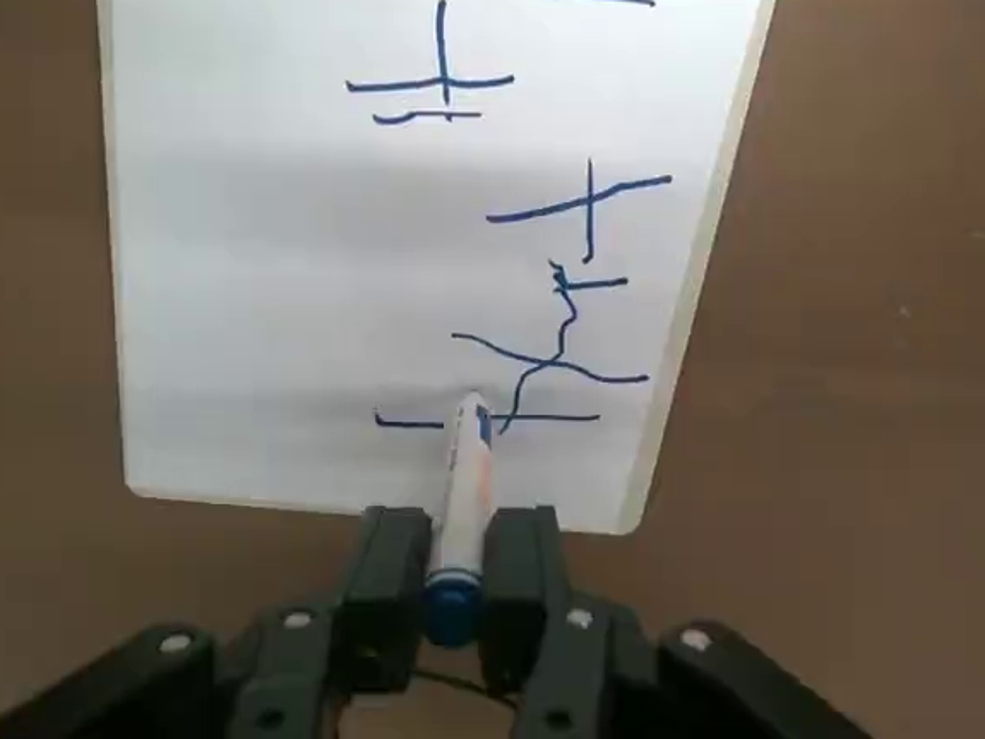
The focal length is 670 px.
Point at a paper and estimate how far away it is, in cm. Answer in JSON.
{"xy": [420, 151], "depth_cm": 23.5}
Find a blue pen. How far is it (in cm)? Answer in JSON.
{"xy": [451, 597], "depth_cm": 12.1}
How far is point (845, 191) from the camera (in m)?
0.25
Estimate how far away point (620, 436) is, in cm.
28.2
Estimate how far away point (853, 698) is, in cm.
35.3
